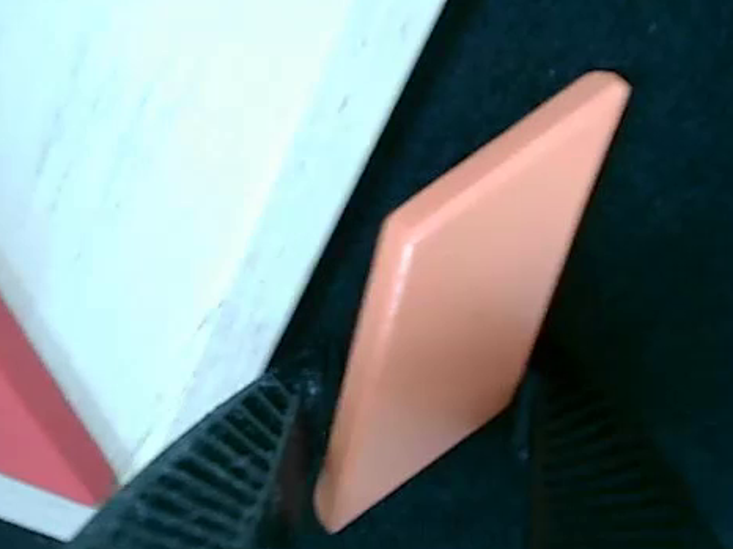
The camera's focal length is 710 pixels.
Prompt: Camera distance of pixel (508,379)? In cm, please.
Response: That's 11.1 cm.

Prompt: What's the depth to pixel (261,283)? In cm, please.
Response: Depth: 11.2 cm.

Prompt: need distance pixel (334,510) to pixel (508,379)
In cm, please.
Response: About 3.5 cm apart.

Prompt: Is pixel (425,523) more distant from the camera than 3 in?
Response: Yes.

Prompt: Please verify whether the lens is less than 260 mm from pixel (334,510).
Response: Yes.

